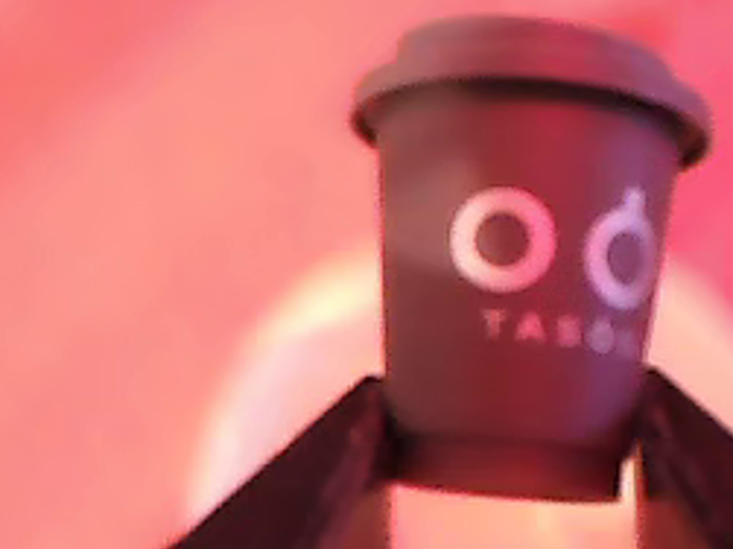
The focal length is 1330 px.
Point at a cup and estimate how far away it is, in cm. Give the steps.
Location: (532, 138)
Endpoints: (531, 21), (531, 497)
Size in the image = 497 − 21 = 476 px
True size ≈ 4.1 cm
Depth = focal length × true size / size in the image = 1330 × 4.1 / 476 = 11.5 cm
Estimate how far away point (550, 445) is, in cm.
11.3
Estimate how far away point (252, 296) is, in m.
0.286
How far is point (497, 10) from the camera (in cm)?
32.3
